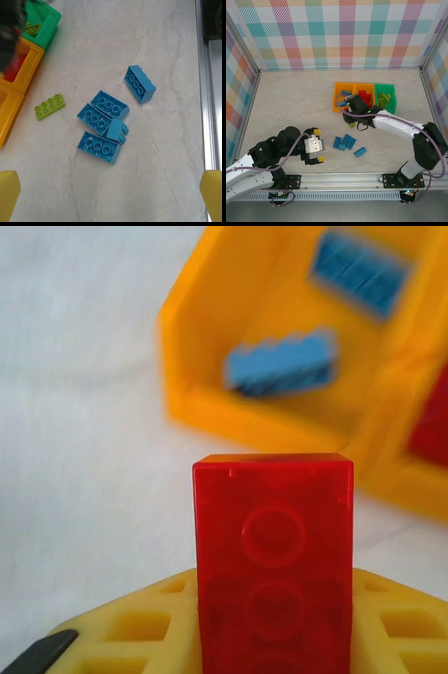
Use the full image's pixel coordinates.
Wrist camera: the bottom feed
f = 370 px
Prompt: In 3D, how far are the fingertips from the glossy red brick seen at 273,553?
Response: 31 millimetres

